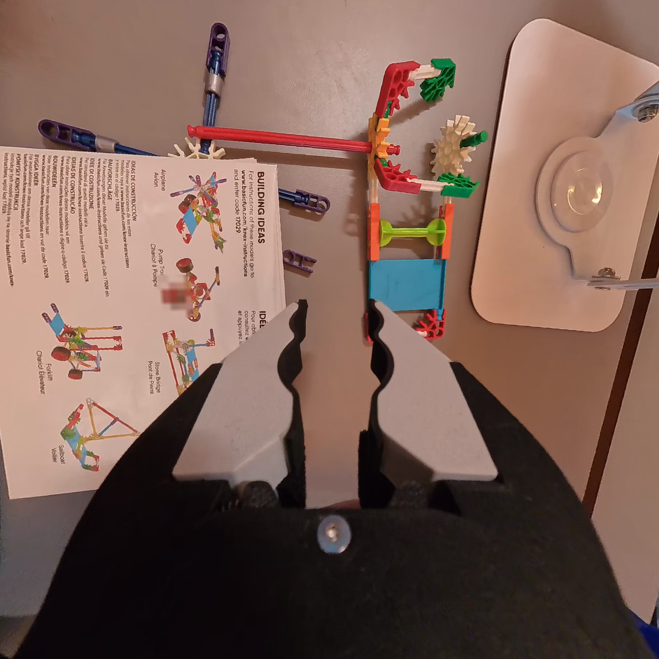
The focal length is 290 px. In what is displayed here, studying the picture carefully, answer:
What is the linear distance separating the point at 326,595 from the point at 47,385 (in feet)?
0.64

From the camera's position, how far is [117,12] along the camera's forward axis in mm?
166

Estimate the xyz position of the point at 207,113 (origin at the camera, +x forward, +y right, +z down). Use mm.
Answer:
(176, -71, -127)

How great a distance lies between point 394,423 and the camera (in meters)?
0.07

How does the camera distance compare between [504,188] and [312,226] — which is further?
[504,188]

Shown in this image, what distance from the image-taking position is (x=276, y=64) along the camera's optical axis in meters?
0.19

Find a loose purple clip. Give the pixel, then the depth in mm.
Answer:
[300, 261], 207 mm

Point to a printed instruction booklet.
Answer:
[101,284]

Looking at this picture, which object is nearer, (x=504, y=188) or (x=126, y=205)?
(x=126, y=205)

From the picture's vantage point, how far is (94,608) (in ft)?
0.14

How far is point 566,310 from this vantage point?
0.26 m

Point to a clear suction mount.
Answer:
(567,178)

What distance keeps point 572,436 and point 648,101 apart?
0.955 ft

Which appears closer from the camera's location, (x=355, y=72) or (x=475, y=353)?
(x=355, y=72)

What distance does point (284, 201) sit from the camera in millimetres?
199

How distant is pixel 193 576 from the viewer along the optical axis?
0.147 ft

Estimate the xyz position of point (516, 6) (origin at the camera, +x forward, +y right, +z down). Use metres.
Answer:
(0.211, 0.137, -0.236)

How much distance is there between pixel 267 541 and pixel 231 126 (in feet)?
0.71

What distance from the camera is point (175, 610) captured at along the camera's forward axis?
0.137ft

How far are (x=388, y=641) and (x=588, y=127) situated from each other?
352 mm
